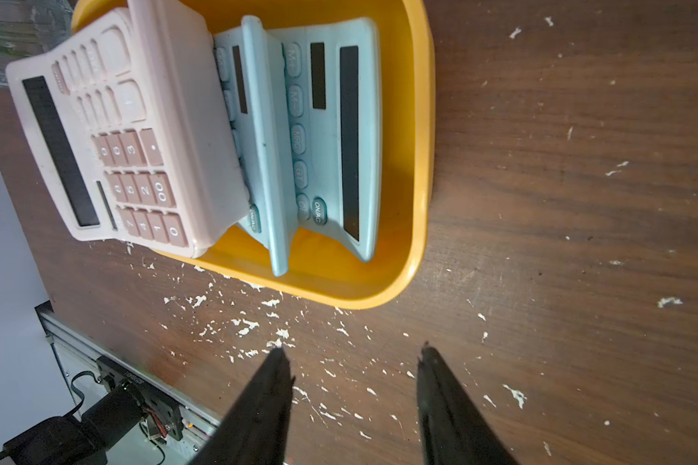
Quick check: fingertips to the calculator at column 118, row 100, along the approach axis, how far? No need to be exact. -> Roughly 9cm ahead of the tips.
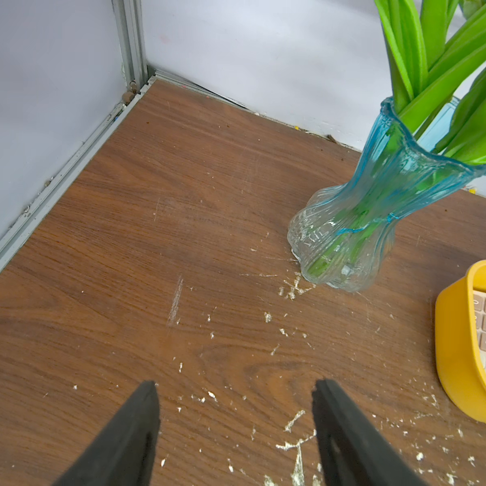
Quick check: fingertips to the vase, along the approach axis, how far? No need to be exact. -> Roughly 18cm ahead of the tips.
